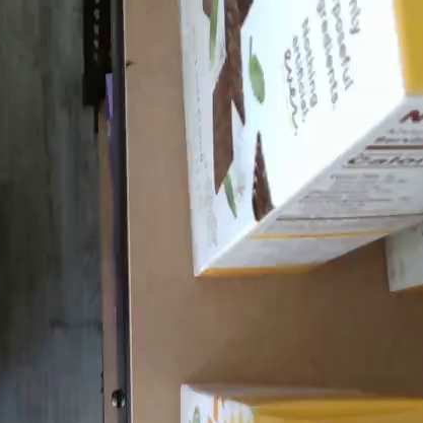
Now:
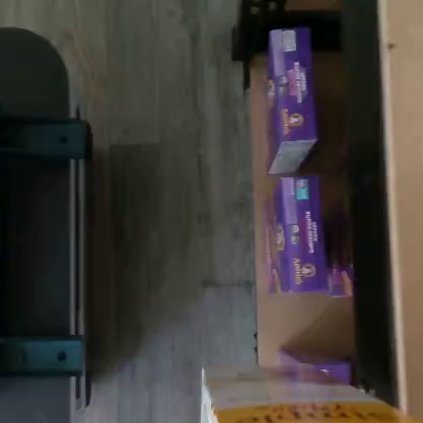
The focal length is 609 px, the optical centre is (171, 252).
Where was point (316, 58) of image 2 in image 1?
hidden
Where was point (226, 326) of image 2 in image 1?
[74, 367]
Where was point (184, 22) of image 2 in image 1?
[35, 66]
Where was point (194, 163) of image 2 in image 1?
[44, 203]
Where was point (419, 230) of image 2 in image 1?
[152, 236]
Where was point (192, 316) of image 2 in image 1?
[38, 359]
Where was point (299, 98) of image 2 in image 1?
hidden
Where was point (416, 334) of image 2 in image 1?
[147, 334]
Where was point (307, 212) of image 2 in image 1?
hidden
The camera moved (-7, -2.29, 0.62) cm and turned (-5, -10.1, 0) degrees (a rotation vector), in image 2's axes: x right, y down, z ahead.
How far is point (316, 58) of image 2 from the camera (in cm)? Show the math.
Match in image 1: hidden, so can't triangulate
Depth ≈ 95.8 cm
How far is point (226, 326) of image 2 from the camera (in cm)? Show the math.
Match in image 1: (74, 367)
Lens distortion: small
Without the rotation = (74, 367) rotated by (5, 10.1, 0) degrees = (183, 312)
Disparity in x = 183 − 226 = -43 px
Pixels from centre = 183 − 171 = 12 px
Depth = (focal length × move right − pixels from centre × move ahead) ÷ disparity = (609 × (-7) − 12 × 0.62) ÷ (-43) = (-4263 − 7.44) ÷ (-43) = -4270.44 ÷ (-43) = 99.3 cm
